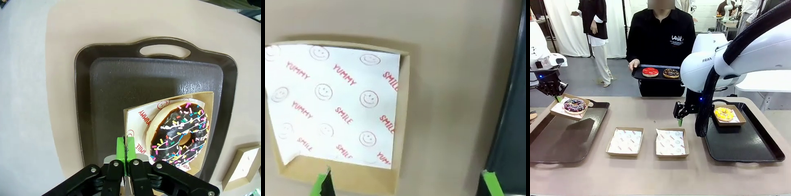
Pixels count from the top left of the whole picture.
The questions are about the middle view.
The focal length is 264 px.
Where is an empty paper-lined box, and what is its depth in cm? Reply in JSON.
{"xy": [334, 108], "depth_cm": 25.7}
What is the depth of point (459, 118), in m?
0.249
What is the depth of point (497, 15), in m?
0.209
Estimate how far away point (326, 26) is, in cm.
22.7
